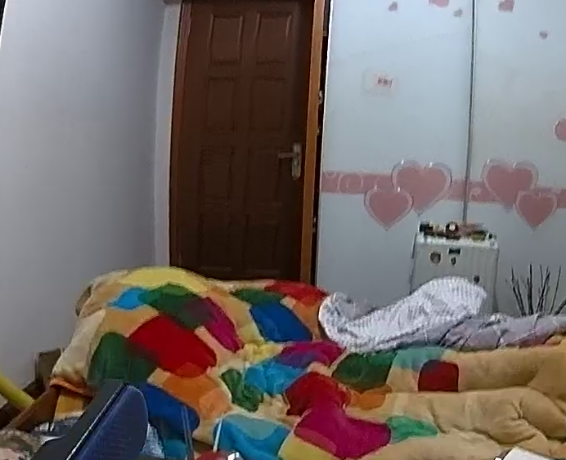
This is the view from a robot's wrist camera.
Which of the patchwork quilt @ column 324, row 370 and the spot at column 266, row 171 is at the greater distance from the camera? The spot at column 266, row 171 is deeper.
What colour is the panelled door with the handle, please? Dark brown.
What's nearer the camera in this picture, the spot at column 64, row 43 or the spot at column 149, row 55? The spot at column 64, row 43.
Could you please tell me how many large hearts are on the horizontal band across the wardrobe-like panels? There are four large hearts on the band.
delta depth the spot at column 192, row 214 vs the spot at column 379, row 20? By about 89 centimeters.
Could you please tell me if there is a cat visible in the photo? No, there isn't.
What's the camera's distance to the spot at column 402, row 339? Around 109 centimeters.
